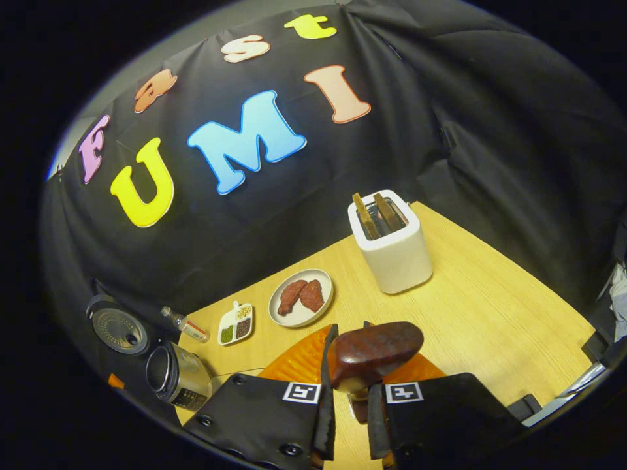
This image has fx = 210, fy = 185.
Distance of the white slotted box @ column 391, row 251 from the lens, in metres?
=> 0.340
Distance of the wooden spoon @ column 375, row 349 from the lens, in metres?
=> 0.062
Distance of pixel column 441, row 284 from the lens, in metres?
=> 0.359
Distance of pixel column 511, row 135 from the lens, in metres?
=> 0.382
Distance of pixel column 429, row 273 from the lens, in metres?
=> 0.376
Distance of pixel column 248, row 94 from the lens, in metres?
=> 0.571
